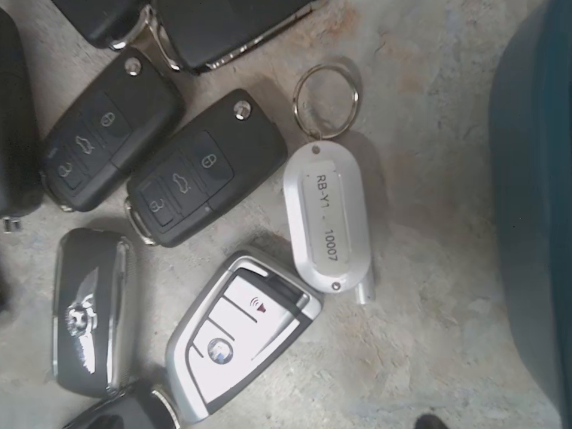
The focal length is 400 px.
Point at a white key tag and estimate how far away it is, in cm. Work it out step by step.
Position in the image: (323, 221)
Edges: (284, 188), (362, 182)
Size in the image = √((362 − 284)² + (188 − 182)²) = 78 px
True size ≈ 3.0 cm
Depth = focal length × true size ÷ size in the image = 400 × 3.0 ÷ 78 = 15.4 cm
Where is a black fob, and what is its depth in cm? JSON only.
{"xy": [141, 427], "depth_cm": 17.6}
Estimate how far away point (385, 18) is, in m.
0.157
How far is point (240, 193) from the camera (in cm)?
15.7
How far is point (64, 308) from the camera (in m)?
0.173
